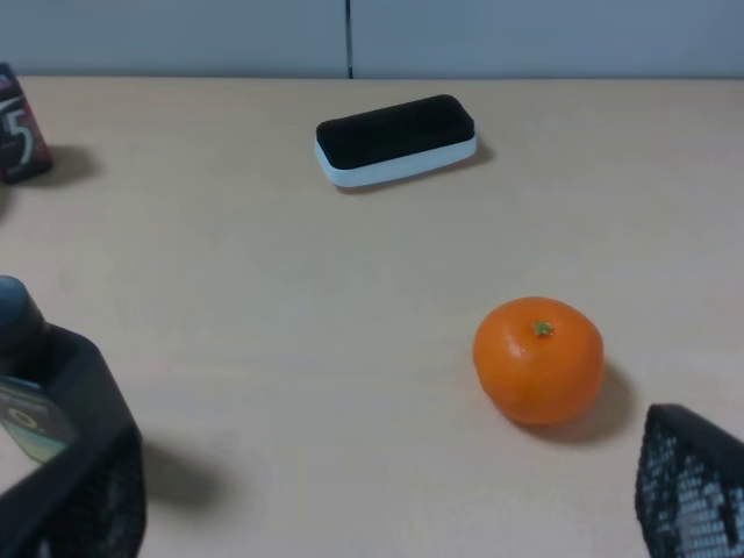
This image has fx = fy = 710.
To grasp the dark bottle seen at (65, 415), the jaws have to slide left.
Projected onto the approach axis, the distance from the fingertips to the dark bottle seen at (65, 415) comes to 8 inches.
